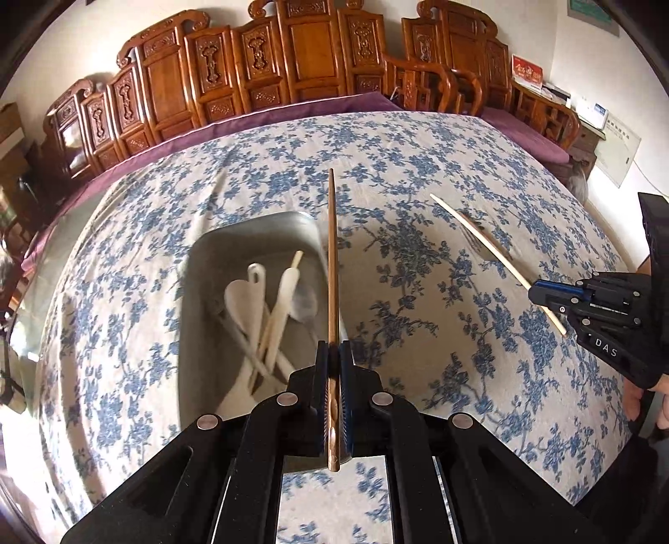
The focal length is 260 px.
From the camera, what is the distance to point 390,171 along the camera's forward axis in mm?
356

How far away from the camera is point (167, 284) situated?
0.258m

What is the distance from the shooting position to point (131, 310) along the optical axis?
9.45 inches

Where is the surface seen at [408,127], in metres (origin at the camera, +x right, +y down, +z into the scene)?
(0.163, -0.344, 0.468)

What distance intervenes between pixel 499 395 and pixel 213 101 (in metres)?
1.351

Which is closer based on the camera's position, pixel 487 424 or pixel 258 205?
pixel 487 424

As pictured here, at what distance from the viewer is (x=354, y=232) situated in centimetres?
28.5

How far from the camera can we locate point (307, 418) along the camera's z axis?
7.1cm

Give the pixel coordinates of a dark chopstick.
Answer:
(331, 259)

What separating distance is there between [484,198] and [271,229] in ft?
0.997

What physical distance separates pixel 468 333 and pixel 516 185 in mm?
327

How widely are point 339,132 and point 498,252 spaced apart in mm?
377

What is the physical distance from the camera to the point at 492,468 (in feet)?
0.148

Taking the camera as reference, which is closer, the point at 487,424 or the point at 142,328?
the point at 487,424

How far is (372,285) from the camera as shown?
244mm

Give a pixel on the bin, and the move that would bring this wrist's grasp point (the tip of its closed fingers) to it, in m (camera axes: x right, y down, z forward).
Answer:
[251,238], offset (-0.080, -0.080, 0.111)

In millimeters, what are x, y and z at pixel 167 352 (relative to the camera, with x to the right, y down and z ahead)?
(-165, 67, 211)

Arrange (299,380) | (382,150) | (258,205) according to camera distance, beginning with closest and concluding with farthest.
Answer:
(299,380)
(258,205)
(382,150)

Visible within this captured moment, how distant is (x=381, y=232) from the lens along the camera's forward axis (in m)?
0.284
